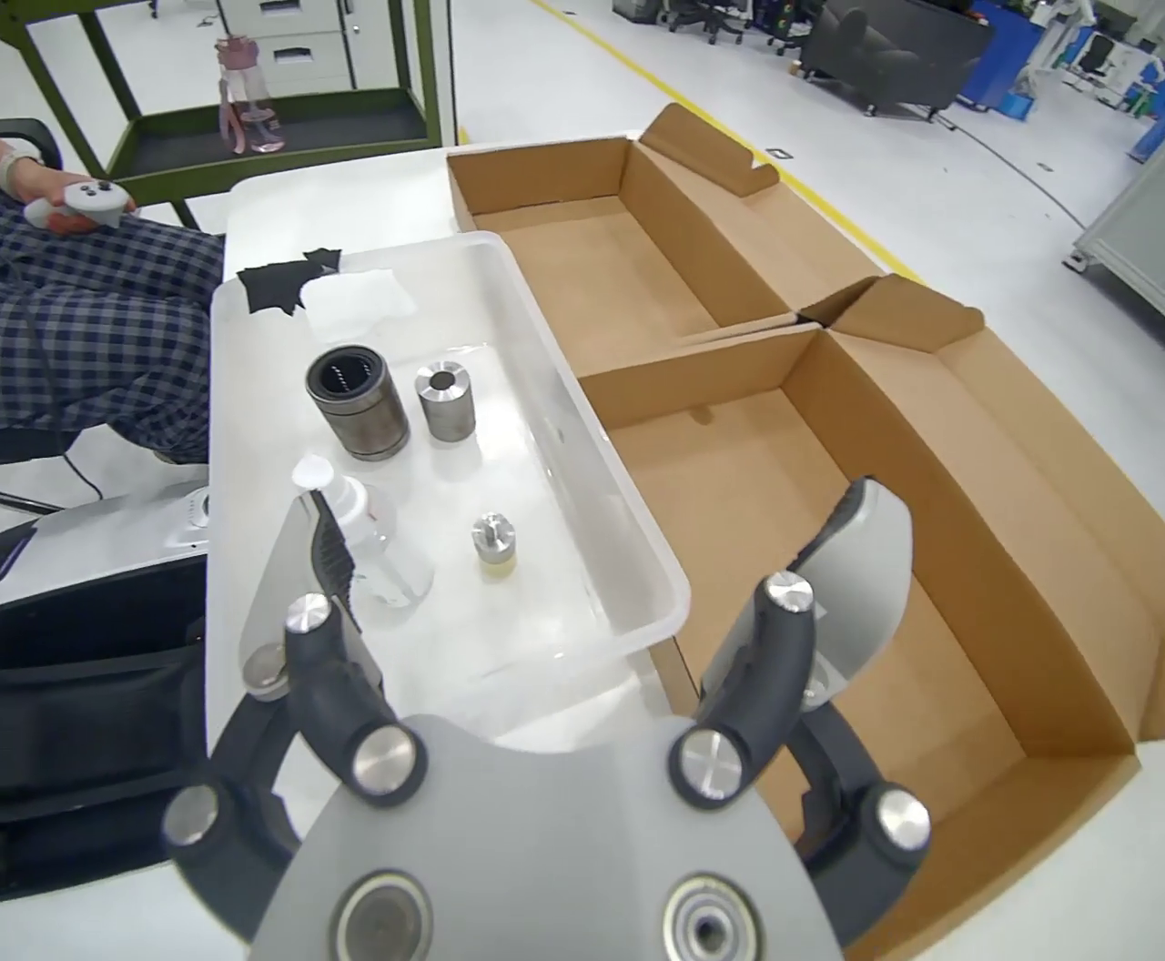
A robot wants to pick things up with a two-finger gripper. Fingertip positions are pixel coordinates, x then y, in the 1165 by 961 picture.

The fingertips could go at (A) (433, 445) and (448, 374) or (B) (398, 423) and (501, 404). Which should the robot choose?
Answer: A

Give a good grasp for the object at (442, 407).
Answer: [[440, 443], [479, 381]]

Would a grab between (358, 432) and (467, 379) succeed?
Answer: No

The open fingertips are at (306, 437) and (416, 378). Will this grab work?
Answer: Yes

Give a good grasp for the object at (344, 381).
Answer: [[308, 421], [409, 380]]

